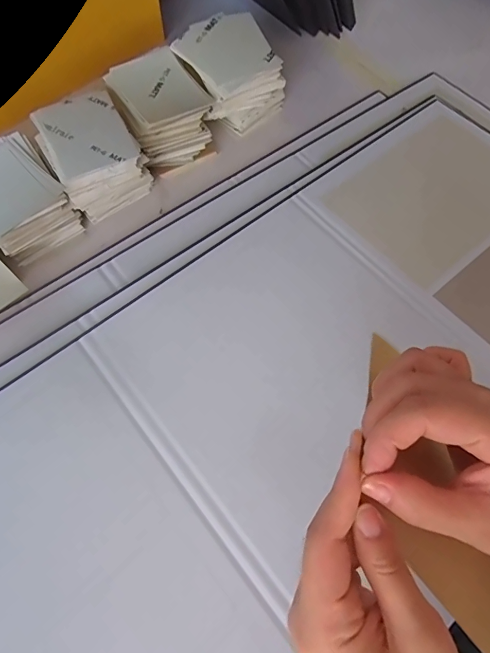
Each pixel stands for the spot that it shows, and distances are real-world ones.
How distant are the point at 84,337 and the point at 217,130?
1.080ft

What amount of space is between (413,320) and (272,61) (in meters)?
0.335

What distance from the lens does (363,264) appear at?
434 millimetres

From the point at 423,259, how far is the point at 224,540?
44.8 centimetres

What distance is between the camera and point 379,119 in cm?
54.7

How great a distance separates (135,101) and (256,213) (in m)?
0.187

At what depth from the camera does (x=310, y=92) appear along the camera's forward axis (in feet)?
1.989

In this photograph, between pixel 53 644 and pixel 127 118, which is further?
pixel 127 118

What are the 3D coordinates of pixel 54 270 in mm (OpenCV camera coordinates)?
(-213, -62, 449)

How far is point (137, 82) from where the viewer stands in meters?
0.471

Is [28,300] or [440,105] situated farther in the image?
[440,105]

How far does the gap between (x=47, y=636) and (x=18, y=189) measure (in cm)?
42.8

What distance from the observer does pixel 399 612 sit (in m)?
0.178

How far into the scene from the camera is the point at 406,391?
20.3cm

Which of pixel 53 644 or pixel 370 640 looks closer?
pixel 370 640

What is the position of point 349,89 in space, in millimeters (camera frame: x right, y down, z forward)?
(156, -356, 603)

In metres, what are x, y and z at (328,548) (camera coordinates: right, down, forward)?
(0.038, 0.102, 0.184)

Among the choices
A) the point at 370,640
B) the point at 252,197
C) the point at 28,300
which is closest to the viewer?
the point at 370,640

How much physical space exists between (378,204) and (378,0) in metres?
0.431

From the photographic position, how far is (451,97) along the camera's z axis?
1.815 ft

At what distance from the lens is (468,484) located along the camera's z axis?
0.196 meters

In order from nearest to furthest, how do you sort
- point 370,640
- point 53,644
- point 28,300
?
point 370,640, point 53,644, point 28,300

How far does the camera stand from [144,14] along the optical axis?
570mm
